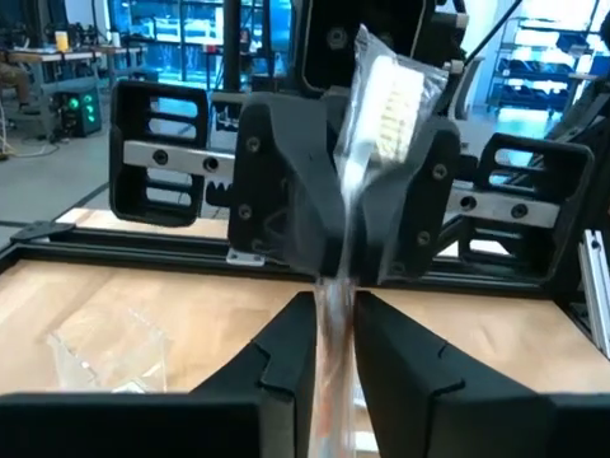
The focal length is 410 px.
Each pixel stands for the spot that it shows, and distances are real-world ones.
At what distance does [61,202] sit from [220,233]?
2.658 metres

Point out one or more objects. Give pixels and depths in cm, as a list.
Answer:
- wrapped toothbrush (384, 108): 11.7 cm

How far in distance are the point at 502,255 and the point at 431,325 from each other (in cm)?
32.8

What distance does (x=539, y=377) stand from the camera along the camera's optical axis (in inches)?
16.46

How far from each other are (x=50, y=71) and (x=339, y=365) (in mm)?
5246

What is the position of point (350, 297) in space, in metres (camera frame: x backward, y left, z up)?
(-0.101, -0.011, -0.017)

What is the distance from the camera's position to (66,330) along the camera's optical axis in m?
0.420

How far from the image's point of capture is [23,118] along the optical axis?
417.5cm

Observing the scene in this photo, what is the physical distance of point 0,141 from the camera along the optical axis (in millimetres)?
3769

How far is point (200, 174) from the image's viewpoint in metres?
0.162

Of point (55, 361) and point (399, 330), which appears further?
point (55, 361)

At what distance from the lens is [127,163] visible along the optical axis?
162mm

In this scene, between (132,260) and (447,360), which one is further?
(132,260)

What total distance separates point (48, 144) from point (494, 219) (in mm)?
4759

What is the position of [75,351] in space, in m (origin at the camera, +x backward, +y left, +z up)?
(-0.394, 0.225, -0.120)

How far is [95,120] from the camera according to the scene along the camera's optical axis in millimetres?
4428

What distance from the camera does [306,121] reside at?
136mm

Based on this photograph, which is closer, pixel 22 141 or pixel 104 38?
pixel 22 141
